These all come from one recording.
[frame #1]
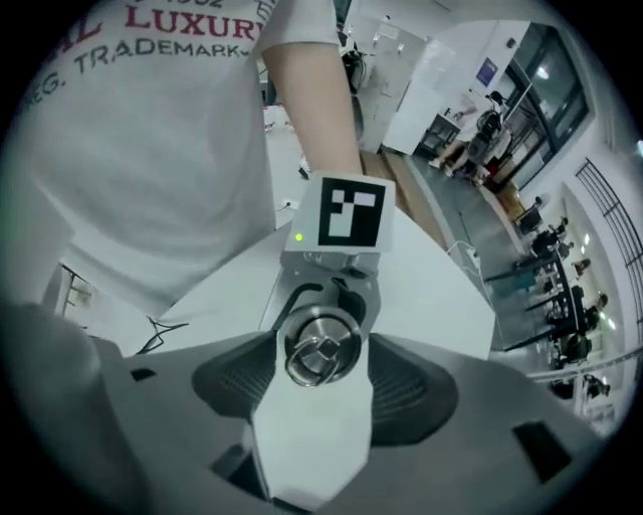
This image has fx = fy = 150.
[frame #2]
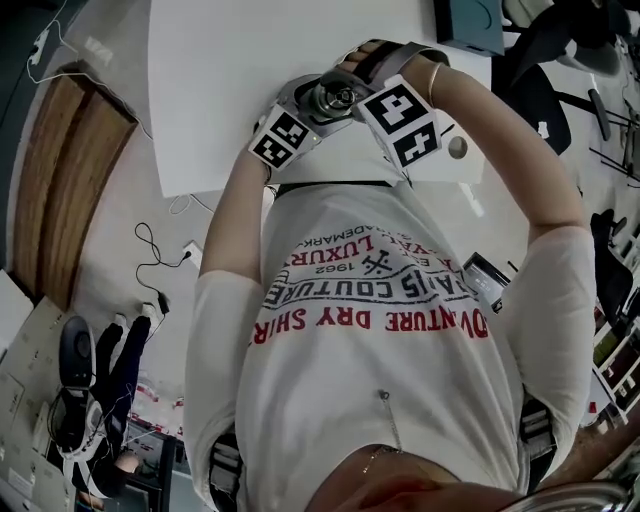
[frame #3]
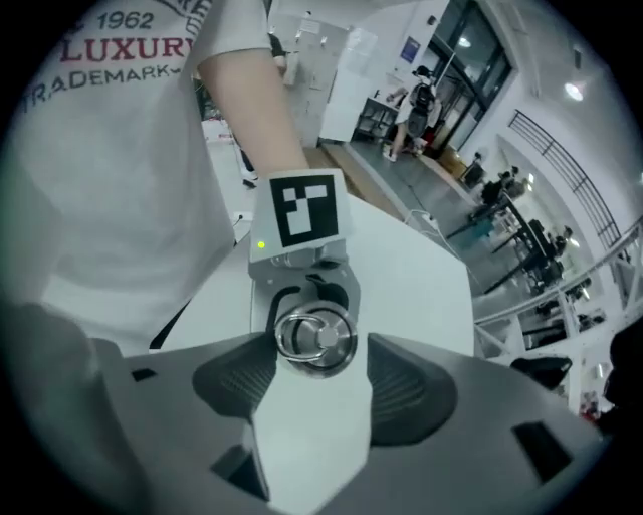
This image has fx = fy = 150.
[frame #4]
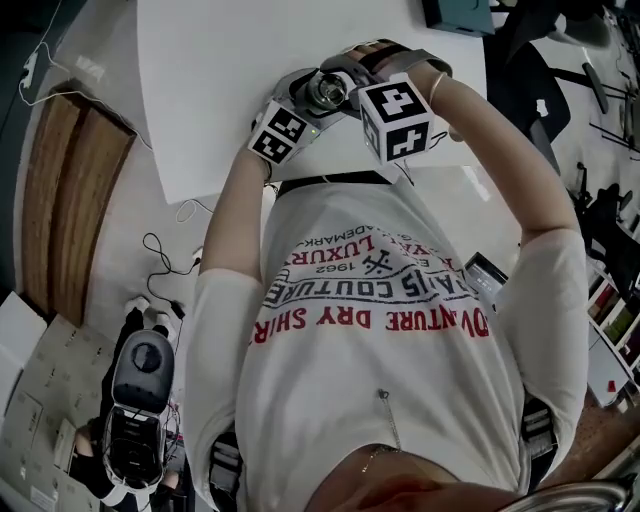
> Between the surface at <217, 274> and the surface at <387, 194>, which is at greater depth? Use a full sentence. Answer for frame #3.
Measured from the camera, the farther of the surface at <217, 274> and the surface at <387, 194> is the surface at <387, 194>.
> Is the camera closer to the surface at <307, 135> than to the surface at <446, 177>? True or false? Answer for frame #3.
true
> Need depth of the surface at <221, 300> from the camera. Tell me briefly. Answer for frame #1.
The surface at <221, 300> sits 0.212 metres from the camera.
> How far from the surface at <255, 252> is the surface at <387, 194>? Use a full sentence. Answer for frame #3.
The direct distance between the surface at <387, 194> and the surface at <255, 252> works out to 1.835 metres.
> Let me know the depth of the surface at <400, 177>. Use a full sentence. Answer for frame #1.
Relative to the camera, the surface at <400, 177> sits at a depth of 1.630 metres.
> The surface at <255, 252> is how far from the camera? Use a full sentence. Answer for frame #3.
Looking through the camera, the surface at <255, 252> is about 0.107 metres away.
